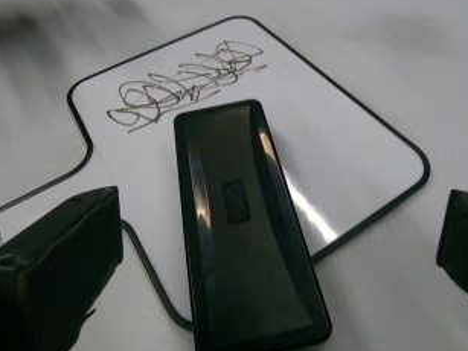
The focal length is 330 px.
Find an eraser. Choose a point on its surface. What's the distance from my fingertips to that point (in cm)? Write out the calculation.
Where the fingertips would meet: pixel (271, 191), depth ~ 11.2 cm
Eraser: pixel (246, 225), depth ~ 13.9 cm
Forward = object depth - fingertip depth = 13.9 - 11.2 = 2.7 cm
Right of the fingertips ~ -0.8 cm
Down from the fingertips ~ 1.6 cm
Total distance = sqrt(forward**2 + right**2 + down**2) = sqrt(2.7**2 + (-0.8)**2 + 1.6**2) = 3.2 cm
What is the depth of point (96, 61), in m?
0.268
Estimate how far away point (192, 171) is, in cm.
15.8
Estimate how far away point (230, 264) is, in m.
0.130
